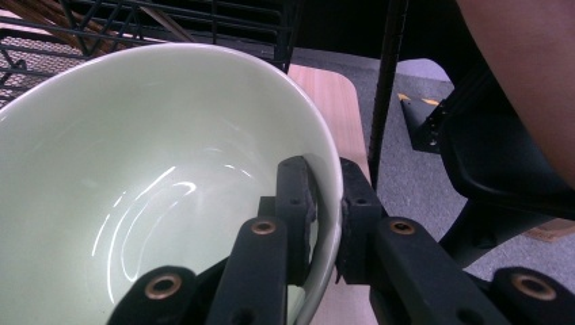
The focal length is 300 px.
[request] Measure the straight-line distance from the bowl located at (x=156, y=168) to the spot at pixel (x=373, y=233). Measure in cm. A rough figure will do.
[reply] approx. 14 cm
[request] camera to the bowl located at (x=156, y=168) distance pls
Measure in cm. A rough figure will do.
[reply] approx. 17 cm
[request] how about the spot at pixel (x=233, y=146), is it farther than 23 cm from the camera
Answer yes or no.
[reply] no
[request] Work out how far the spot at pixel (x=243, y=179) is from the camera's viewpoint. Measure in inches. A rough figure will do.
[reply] approx. 7 in
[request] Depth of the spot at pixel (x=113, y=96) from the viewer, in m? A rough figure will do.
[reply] approx. 0.15 m
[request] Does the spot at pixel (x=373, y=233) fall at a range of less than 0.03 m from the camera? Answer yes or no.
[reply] no
